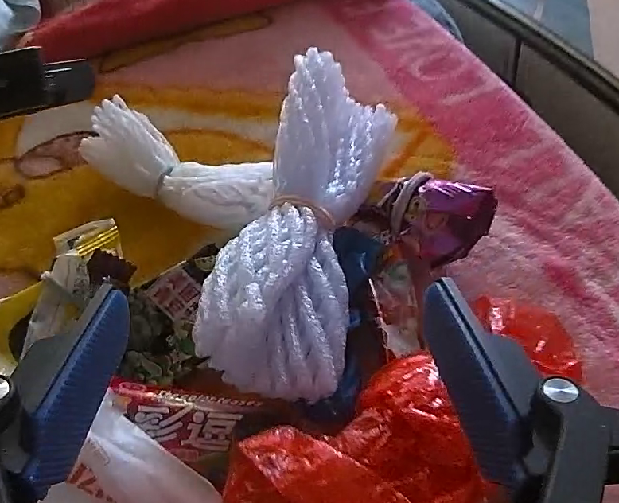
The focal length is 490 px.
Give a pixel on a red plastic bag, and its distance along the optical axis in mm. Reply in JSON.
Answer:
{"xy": [349, 494], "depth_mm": 112}

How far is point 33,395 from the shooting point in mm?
74

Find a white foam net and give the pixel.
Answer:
(182, 176)

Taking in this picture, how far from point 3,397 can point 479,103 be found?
31.4cm

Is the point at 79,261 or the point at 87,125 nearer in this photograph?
the point at 79,261

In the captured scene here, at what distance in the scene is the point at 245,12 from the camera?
0.413m

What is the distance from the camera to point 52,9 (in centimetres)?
42.6

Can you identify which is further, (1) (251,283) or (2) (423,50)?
(2) (423,50)

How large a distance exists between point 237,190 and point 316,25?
0.796 ft

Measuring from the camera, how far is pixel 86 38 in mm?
380

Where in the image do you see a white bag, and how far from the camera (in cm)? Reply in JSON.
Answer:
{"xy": [142, 478], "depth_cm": 12.9}

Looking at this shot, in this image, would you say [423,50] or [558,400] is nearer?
[558,400]

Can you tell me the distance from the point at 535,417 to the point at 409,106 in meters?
0.264

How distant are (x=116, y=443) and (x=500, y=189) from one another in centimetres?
22.6

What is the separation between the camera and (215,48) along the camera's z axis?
0.382 meters

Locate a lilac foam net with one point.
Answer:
(278, 303)

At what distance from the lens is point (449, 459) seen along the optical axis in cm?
12.1

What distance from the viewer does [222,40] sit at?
1.290ft

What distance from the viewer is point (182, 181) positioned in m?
0.242

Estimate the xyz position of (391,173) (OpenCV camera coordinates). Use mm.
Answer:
(46, -43, 273)

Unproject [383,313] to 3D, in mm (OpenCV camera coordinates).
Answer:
(30, 25, 198)
